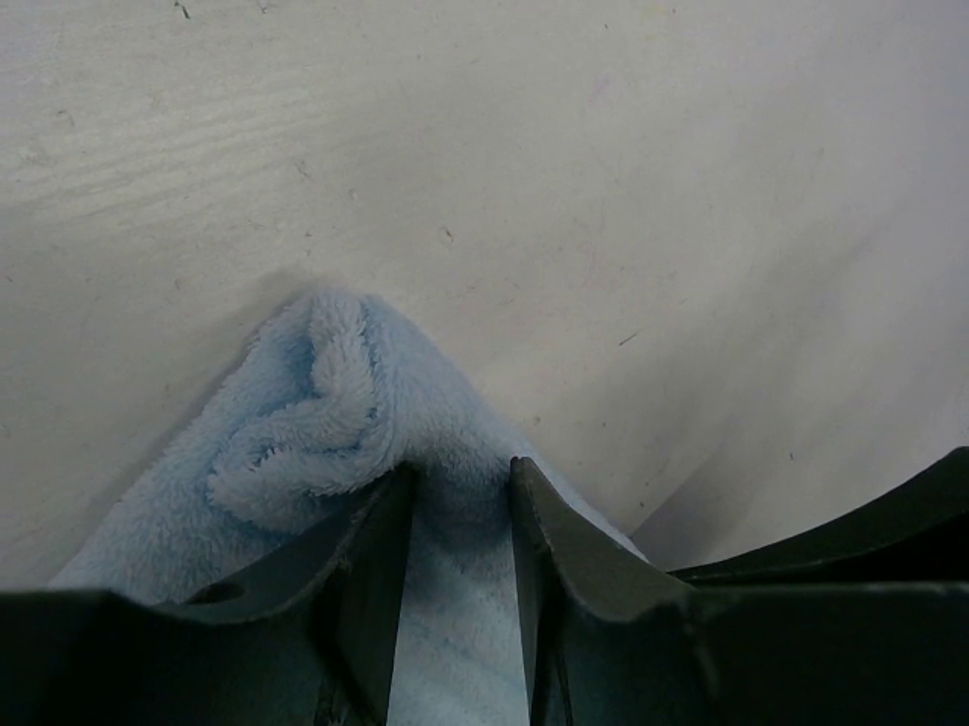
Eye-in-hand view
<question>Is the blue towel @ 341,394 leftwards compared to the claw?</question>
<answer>yes</answer>
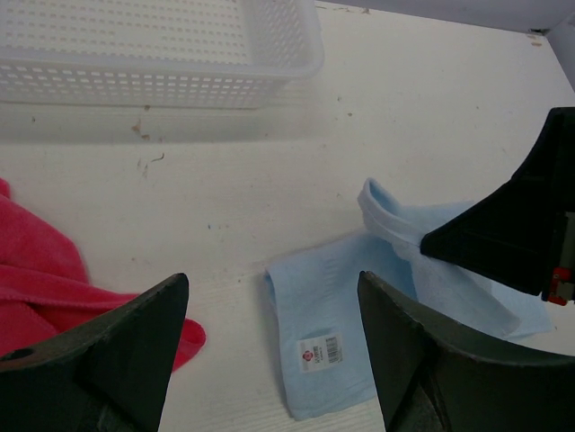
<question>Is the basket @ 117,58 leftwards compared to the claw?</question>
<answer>yes</answer>
